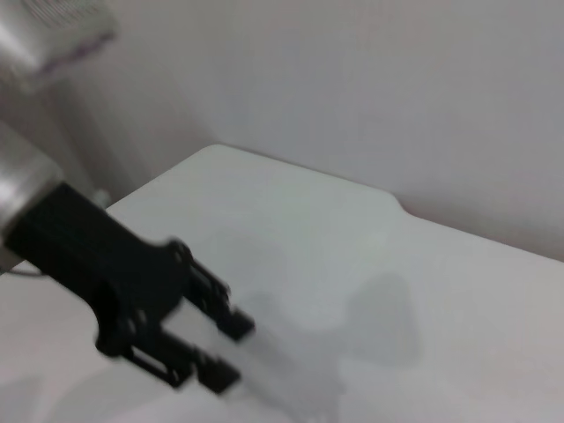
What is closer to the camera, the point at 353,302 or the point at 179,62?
the point at 353,302

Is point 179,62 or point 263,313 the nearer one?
point 263,313

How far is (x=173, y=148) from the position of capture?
3.145ft

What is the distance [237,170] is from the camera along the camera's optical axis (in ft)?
2.450

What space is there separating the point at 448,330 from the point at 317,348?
10.3cm

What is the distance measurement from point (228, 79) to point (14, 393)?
0.438m

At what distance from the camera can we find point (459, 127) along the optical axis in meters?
0.479

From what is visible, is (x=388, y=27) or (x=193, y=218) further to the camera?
(x=193, y=218)

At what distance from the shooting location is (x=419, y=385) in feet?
1.234

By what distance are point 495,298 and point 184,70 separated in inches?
21.29

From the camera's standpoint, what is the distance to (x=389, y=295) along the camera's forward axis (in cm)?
45.7

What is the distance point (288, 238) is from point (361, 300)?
136 mm

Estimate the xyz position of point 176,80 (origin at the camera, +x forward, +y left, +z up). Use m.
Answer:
(0.806, 0.167, 0.199)

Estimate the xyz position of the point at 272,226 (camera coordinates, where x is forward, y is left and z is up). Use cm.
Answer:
(60.1, 1.7, -1.6)

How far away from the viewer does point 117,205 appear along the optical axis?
0.771 metres

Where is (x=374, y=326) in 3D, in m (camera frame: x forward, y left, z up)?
(0.433, -0.070, -0.092)

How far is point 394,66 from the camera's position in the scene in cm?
49.2

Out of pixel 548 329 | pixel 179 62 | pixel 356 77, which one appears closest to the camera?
pixel 548 329

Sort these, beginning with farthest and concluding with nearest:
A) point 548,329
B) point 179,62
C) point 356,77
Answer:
point 179,62 → point 356,77 → point 548,329

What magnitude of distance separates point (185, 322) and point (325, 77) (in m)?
0.289

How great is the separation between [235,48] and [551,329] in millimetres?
464

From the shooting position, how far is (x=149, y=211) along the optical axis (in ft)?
2.387

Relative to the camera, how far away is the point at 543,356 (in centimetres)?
36.6
